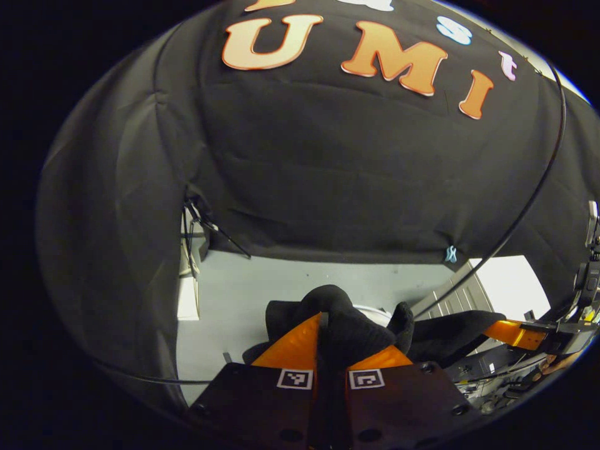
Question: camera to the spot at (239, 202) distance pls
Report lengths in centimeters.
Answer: Approximately 93 centimetres.

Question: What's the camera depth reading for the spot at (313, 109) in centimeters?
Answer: It's roughly 59 centimetres from the lens.

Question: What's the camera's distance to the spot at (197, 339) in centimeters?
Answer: I'd estimate 75 centimetres.

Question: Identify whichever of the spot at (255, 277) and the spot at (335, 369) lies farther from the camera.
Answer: Probably the spot at (255, 277).

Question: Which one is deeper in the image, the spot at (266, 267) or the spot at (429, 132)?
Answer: It's the spot at (266, 267).

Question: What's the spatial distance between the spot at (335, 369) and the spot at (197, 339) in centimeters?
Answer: Around 104 centimetres.

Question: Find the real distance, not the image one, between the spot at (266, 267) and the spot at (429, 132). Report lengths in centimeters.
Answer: It's about 112 centimetres.

